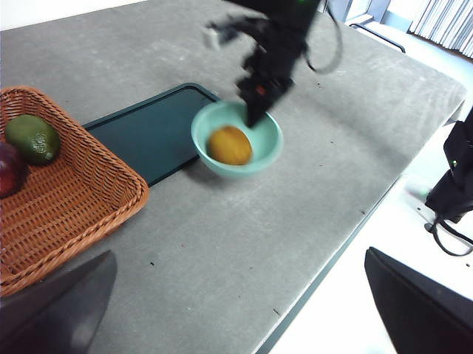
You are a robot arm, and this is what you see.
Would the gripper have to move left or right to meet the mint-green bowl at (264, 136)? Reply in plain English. The lateral correction needed for the mint-green bowl at (264, 136) is to the right.
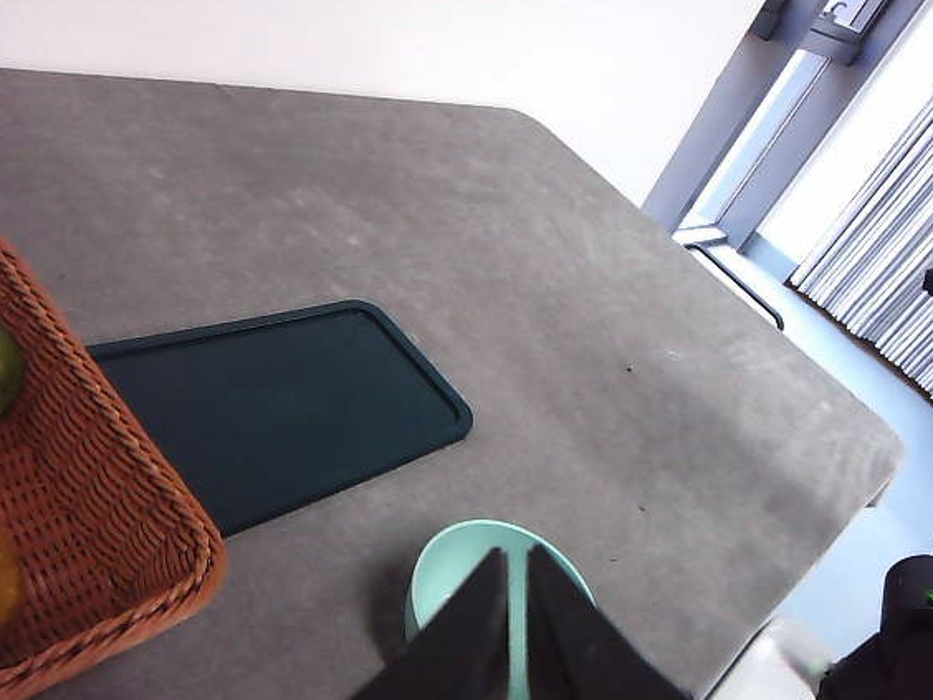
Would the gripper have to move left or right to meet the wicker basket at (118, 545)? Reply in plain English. The lateral correction needed for the wicker basket at (118, 545) is to the left.
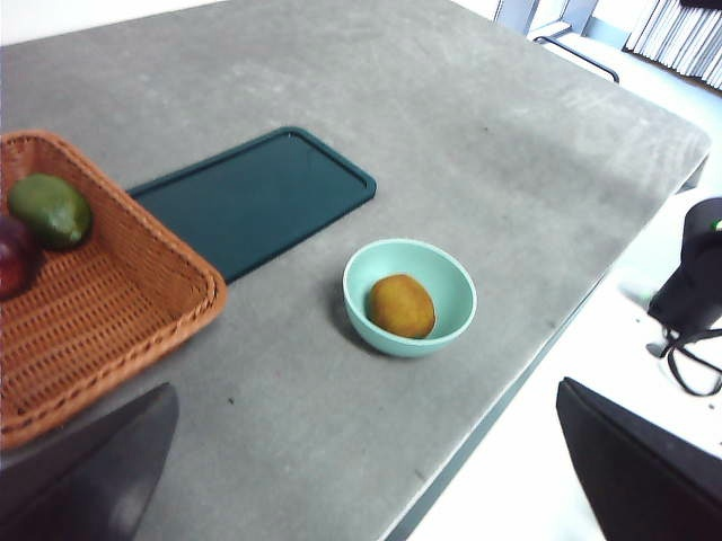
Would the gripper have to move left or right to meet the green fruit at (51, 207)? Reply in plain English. The lateral correction needed for the green fruit at (51, 207) is to the left.
